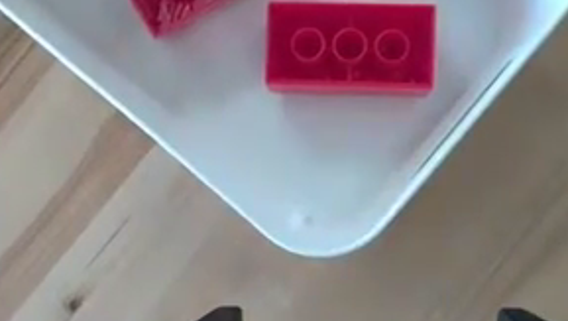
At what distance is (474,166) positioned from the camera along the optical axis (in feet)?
0.862

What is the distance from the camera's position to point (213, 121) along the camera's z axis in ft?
0.900

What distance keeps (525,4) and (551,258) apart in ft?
0.338

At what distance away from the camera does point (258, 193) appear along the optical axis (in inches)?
10.59

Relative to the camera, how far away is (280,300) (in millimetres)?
265

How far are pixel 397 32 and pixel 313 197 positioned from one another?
0.242ft

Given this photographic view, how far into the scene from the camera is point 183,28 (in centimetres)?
27.9

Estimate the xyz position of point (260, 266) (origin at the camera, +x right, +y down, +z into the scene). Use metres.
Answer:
(-0.010, 0.045, 0.267)

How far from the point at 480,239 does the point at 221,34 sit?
13.9cm

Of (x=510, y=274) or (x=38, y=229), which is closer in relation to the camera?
(x=510, y=274)

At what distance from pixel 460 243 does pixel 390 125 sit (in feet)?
0.187

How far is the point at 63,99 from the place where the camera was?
0.937 feet

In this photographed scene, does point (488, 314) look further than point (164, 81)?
No

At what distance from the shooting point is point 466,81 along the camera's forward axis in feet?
0.866

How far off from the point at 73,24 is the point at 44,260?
4.02 inches

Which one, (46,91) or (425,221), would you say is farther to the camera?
(46,91)

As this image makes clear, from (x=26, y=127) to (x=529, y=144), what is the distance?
0.215 m

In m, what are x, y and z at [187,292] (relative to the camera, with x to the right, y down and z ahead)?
(-0.041, 0.056, 0.269)

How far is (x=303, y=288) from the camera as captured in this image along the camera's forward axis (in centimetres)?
26.4

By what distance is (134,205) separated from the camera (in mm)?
277

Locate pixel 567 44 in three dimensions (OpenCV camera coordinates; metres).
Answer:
(0.118, -0.048, 0.265)
